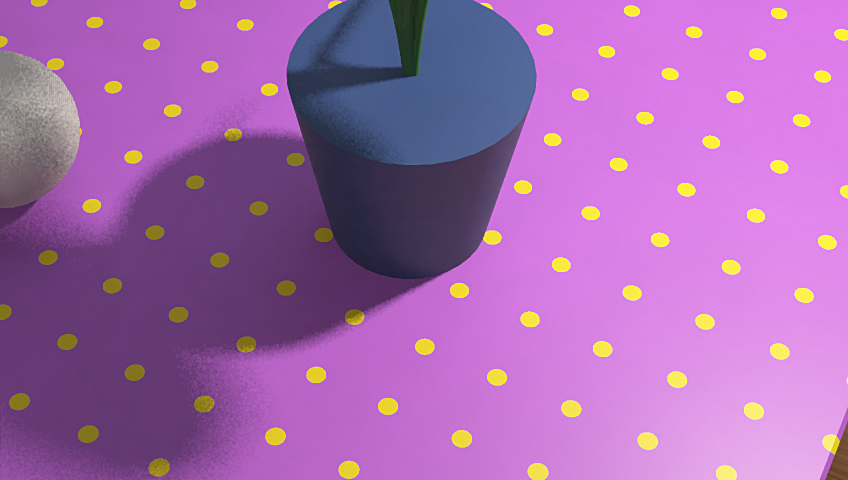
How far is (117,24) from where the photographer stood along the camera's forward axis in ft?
2.44

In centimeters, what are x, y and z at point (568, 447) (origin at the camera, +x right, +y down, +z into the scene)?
(5.6, 8.1, 60.0)

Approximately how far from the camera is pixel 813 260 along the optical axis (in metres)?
0.66

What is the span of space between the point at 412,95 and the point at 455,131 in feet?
0.08

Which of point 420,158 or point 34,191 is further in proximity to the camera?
point 34,191

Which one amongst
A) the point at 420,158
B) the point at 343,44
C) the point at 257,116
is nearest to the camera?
the point at 420,158

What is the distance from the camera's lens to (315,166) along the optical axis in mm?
614

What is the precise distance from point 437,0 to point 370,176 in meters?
0.09

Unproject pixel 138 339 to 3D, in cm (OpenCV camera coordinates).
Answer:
(-11.6, 4.0, 62.8)

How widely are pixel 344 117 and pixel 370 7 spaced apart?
2.45 inches

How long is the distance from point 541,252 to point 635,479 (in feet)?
0.38

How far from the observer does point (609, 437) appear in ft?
1.98

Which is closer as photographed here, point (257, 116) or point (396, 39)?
point (396, 39)

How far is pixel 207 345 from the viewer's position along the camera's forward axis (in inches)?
24.68

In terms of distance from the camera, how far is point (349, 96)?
59.5 centimetres

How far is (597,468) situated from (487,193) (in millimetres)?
116

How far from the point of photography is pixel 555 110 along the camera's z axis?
715 mm

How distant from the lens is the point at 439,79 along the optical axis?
23.68 inches

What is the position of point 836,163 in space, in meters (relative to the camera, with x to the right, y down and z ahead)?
(0.186, -0.035, 0.697)

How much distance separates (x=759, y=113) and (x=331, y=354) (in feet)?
0.78

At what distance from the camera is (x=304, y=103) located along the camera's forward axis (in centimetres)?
59.2

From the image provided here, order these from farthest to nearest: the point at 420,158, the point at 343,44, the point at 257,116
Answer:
1. the point at 257,116
2. the point at 343,44
3. the point at 420,158
